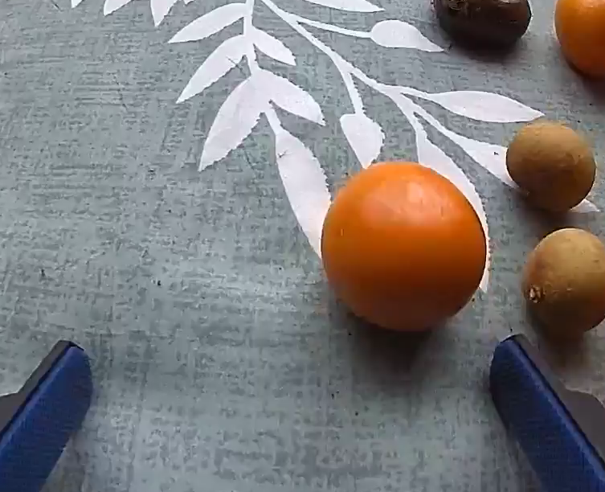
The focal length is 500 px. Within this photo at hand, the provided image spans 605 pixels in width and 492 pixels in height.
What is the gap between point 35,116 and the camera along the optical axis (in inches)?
6.15

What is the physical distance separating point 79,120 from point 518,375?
6.07 inches

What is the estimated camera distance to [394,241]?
9.9 cm

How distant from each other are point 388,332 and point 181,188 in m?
0.072

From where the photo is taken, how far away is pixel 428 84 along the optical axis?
0.166 meters

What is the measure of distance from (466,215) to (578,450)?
55 millimetres

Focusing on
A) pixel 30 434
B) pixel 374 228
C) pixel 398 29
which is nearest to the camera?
pixel 30 434

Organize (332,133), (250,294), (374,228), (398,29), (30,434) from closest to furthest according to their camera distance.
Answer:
(30,434) → (374,228) → (250,294) → (332,133) → (398,29)

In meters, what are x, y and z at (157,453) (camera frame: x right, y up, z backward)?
(-0.032, -0.047, -0.102)

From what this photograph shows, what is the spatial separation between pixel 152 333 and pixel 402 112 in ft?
0.343

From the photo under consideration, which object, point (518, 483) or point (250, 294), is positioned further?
point (250, 294)

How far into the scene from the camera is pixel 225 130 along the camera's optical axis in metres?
0.154

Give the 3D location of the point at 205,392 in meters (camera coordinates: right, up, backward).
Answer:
(-0.022, -0.034, -0.110)

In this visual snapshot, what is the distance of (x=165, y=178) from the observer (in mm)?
143

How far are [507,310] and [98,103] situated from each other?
0.148m

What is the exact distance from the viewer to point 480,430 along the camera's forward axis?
10.5 cm

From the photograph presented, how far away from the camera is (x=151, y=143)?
15.0 cm

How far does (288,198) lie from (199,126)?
0.134 feet

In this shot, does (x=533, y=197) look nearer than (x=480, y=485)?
No

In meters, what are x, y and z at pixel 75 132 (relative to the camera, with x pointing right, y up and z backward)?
(-0.077, 0.038, -0.153)

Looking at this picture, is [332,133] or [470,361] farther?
[332,133]

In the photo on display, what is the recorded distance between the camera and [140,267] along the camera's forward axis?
0.416 ft

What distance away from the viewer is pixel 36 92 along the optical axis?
0.163 meters
